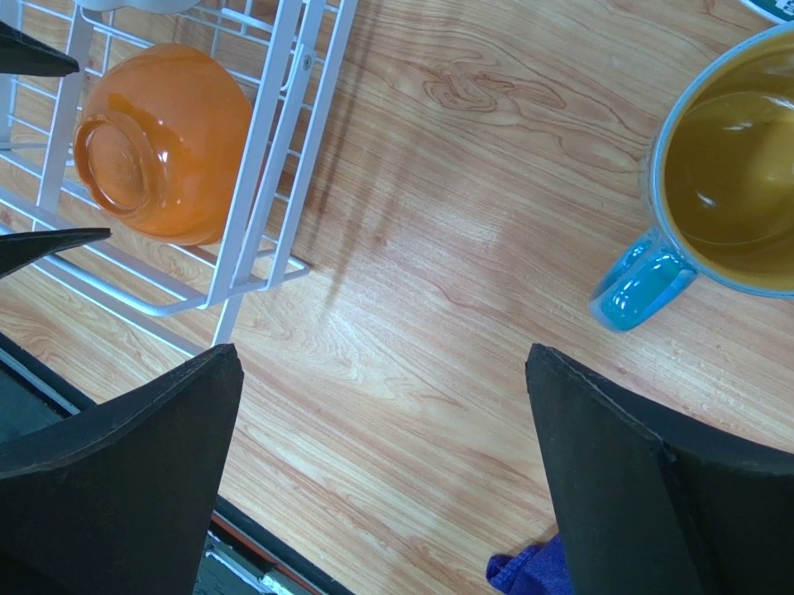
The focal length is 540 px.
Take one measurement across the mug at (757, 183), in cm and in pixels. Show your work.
Real span ≈ 8.0 cm
Edge pixels: (734, 48), (778, 297)
Span in pixels = √((778 − 734)² + (297 − 48)²) = 253 px
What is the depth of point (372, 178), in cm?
34.1
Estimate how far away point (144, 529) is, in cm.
9.1
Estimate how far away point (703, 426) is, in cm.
8.6
